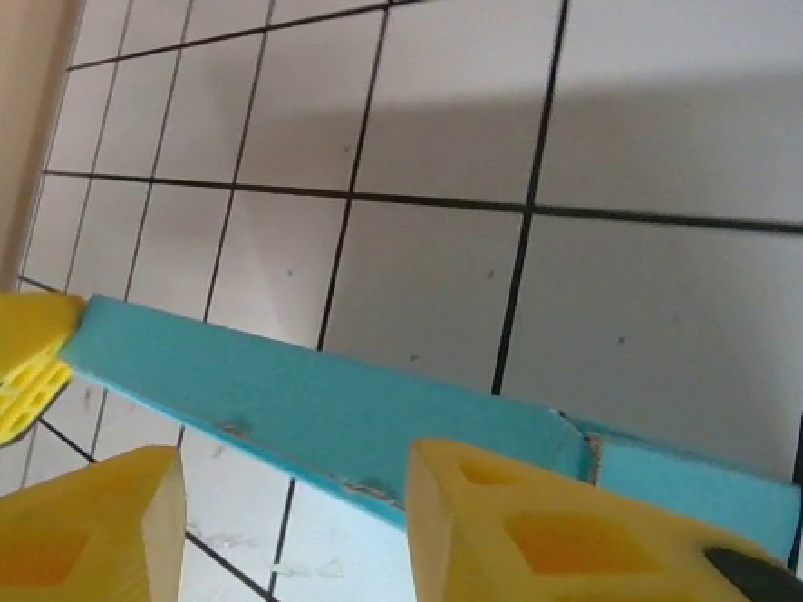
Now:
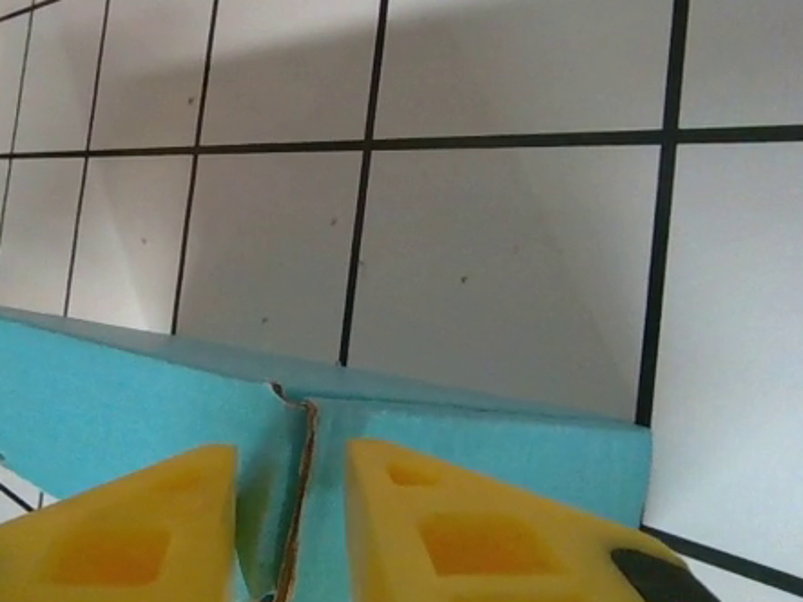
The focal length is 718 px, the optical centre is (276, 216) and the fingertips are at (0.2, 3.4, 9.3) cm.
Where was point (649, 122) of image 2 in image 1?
out of view
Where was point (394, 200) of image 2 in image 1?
[553, 261]
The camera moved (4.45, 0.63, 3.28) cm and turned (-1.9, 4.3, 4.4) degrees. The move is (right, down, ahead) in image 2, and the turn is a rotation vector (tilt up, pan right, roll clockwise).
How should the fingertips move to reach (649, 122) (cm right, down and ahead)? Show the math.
Match in image 1: out of view, so can't triangulate
Depth by eye: about 18.8 cm
Right of the camera = (x - centre x) * depth / focal length = (649 - 276) * 18.8 / 718 = 9.8 cm
Down from the camera = (y - centre y) * depth / focal length = (122 - 216) * 18.8 / 718 = -2.5 cm
Offset = (right, down, depth) - fingertips = (9.8, -2.5, 18.8) - (0.2, 3.4, 9.3) = (9.6, -5.9, 9.5) cm
Between the fingers? no
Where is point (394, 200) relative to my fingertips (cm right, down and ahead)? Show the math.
Match in image 1: (553, 261)
Lens distortion: small
With the camera's turn undone = (553, 261) rotated by (1.9, -4.3, -4.4) degrees = (494, 218)
Shift in x = 494 - 394 = 100 px
Pixels from centre = 494 - 276 = 218 px
Depth = (focal length * move right - pixels from centre * move ahead) / shift = (718 * 4.45 - 218 * 3.28) / 100 = (3195.1 - 715.04) / 100 = 2480.06 / 100 = 24.8 cm
Right of the camera = (x - centre x) * depth / focal length = (394 - 276) * 24.8 / 718 = 4.1 cm
Down from the camera = (y - centre y) * depth / focal length = (200 - 216) * 24.8 / 718 = -0.6 cm
Offset = (right, down, depth) - fingertips = (4.1, -0.6, 24.8) - (0.2, 3.4, 9.3) = (3.9, -4.0, 15.5) cm
Between the fingers? no
